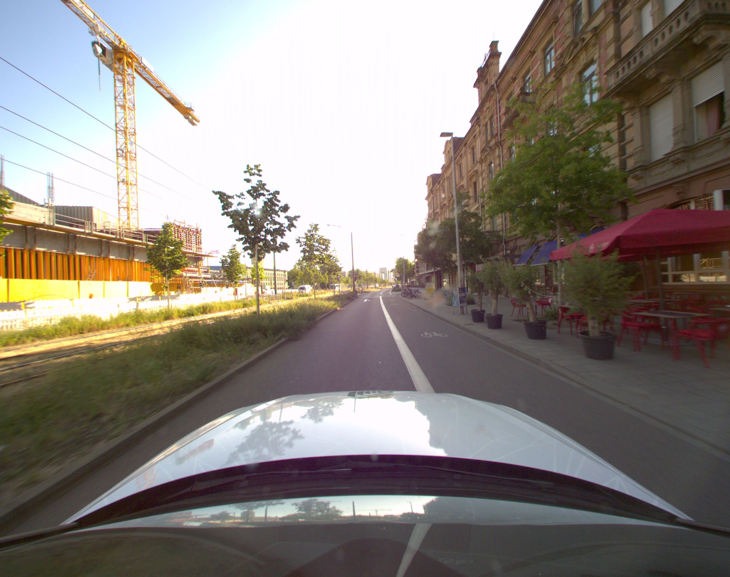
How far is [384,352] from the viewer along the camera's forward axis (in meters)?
6.56

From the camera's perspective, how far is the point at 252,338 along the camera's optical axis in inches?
300

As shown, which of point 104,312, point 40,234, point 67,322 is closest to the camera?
point 67,322

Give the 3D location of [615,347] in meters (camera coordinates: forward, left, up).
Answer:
(5.62, -5.04, -1.17)

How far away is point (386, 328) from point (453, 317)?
367cm

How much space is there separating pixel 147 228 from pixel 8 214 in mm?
42974

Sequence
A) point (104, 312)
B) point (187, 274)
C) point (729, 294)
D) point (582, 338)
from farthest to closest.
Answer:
1. point (187, 274)
2. point (104, 312)
3. point (729, 294)
4. point (582, 338)

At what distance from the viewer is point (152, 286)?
109ft

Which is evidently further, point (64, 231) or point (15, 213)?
point (64, 231)

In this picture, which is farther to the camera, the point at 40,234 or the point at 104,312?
the point at 40,234

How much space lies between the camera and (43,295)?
18.3 meters

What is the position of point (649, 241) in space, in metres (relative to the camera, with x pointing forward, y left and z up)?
(4.80, -4.92, 0.80)

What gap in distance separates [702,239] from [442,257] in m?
23.1

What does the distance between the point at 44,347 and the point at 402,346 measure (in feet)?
37.3

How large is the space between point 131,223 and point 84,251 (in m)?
28.2

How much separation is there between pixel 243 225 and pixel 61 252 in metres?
29.4

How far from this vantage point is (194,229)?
152 ft

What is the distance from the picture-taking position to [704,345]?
531 cm

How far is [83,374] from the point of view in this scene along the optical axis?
4.54m

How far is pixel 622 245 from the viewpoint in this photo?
4.88 meters

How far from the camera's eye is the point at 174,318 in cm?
1724

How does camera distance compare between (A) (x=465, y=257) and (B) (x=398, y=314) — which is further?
(A) (x=465, y=257)

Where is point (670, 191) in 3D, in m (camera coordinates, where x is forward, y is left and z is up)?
(9.76, -10.78, 3.39)
